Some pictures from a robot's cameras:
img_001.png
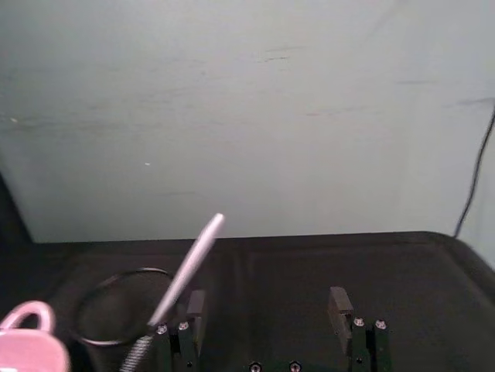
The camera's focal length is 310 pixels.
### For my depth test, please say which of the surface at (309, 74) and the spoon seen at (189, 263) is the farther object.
The surface at (309, 74) is further away.

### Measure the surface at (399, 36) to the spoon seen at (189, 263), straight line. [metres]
Estimated: 0.658 m.

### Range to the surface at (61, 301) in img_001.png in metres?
0.412 m, roughly.

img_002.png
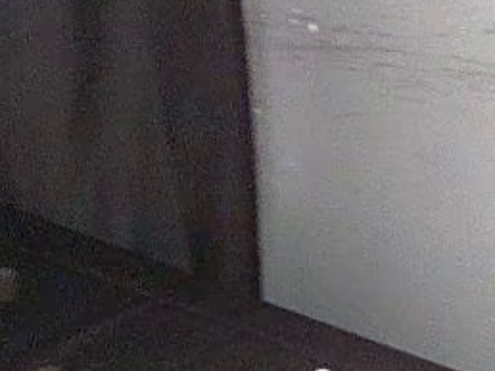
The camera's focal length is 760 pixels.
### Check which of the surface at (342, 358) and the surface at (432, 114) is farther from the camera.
That's the surface at (432, 114).

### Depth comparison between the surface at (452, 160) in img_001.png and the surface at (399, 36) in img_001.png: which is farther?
I'd go with the surface at (452, 160) in img_001.png.

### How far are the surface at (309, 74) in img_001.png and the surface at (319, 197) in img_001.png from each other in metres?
Somewhere around 0.311 m.

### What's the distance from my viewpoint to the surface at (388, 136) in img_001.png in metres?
Roughly 0.728 m.

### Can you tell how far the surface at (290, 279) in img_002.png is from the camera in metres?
The camera is 1.033 m from the surface at (290, 279) in img_002.png.

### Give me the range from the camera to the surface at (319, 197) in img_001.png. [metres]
0.804 m.

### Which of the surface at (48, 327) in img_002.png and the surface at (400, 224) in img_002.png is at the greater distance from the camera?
I think the surface at (400, 224) in img_002.png.

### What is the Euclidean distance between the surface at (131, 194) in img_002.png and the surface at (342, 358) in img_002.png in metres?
Approximately 0.480 m.

